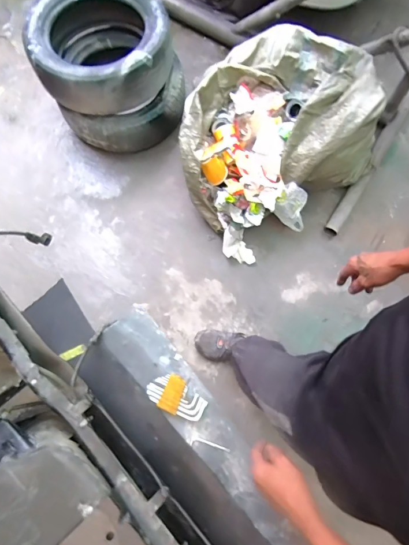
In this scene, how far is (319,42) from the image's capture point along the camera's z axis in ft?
4.006

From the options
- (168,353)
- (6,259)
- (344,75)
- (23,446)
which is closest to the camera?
(23,446)

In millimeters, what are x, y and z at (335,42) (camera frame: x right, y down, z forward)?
(459, -807, 1199)

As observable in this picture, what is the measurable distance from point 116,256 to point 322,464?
1109mm

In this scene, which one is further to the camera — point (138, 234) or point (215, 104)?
point (138, 234)

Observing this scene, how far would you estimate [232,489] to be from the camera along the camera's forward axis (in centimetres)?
65.9

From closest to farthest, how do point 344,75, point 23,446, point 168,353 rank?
point 23,446 → point 168,353 → point 344,75

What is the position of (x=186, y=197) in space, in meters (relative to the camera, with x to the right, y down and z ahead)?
(-0.073, -0.310, 1.417)

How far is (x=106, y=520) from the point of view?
52.1cm

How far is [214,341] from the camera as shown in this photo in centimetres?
127.7

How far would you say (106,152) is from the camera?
1513 mm

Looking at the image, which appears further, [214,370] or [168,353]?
[214,370]

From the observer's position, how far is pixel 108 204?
146.9 centimetres

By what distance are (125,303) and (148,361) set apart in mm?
682

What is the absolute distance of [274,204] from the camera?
130.5cm

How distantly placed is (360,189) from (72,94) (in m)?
1.208

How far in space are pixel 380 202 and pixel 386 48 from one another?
23.09 inches

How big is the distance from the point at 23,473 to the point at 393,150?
5.405 feet

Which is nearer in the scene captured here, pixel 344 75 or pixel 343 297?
pixel 344 75

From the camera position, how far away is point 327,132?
1.212 meters

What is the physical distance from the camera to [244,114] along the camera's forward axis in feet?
4.248

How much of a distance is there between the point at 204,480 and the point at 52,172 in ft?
4.472

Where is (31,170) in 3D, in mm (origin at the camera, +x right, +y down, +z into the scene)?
(-764, -450, 1515)
